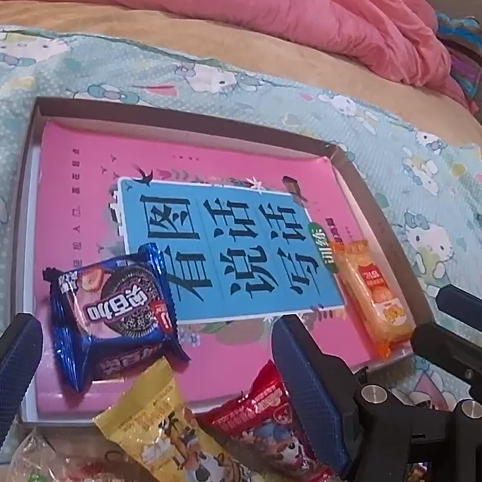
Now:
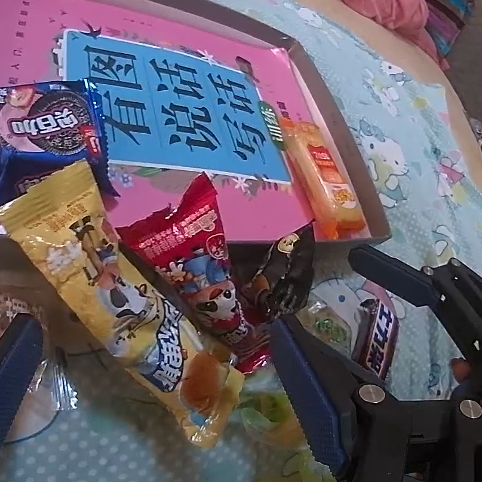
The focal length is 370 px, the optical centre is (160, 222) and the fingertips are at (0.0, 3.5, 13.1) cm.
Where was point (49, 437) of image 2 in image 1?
out of view
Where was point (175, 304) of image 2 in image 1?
[247, 462]
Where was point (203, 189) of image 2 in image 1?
[269, 374]
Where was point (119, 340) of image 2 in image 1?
out of view
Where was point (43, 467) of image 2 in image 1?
out of view
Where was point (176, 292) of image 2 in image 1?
[248, 450]
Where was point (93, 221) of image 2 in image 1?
[177, 414]
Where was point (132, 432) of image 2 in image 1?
out of view
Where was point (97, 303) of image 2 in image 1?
[185, 481]
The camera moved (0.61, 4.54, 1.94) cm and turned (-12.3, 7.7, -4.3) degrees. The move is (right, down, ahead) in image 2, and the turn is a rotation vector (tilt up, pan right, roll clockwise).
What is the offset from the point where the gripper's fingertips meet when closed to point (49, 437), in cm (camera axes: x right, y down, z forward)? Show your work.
In image 1: out of view, so can't triangulate
Depth ≈ 13.0 cm
Right of the camera ≈ -4.6 cm
Down from the camera ≈ 9.0 cm
From the fingertips = (right, down, depth) - fingertips = (-4.6, 9.0, 13.0) - (0.0, 3.5, 13.1) = (-4.6, 5.5, -0.1) cm
Between the fingers? no
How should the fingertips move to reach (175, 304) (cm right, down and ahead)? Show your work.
In image 1: (247, 462)
Lens distortion: too large to triangulate
Depth ≈ 14.6 cm
Right of the camera = (x - centre x) × depth / focal length = (175 - 160) × 14.6 / 370 = 0.6 cm
Down from the camera = (y - centre y) × depth / focal length = (304 - 222) × 14.6 / 370 = 3.2 cm
From the fingertips = (right, down, depth) - fingertips = (0.6, 3.2, 14.6) - (0.0, 3.5, 13.1) = (0.6, -0.3, 1.5) cm
Between the fingers? no
